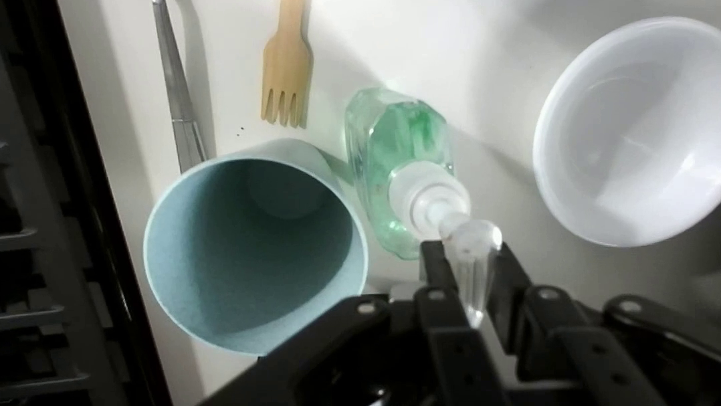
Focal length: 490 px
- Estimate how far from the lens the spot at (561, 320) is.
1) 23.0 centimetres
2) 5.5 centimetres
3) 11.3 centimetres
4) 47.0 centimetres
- 3
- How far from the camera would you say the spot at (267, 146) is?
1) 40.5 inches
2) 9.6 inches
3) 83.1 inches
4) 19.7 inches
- 2
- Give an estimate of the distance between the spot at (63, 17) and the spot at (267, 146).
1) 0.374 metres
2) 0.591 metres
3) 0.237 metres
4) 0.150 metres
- 4
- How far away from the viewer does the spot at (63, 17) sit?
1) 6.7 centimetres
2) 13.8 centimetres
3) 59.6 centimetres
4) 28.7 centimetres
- 4
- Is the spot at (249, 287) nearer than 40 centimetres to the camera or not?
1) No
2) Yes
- 2
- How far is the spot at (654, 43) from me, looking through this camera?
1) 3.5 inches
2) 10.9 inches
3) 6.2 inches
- 2
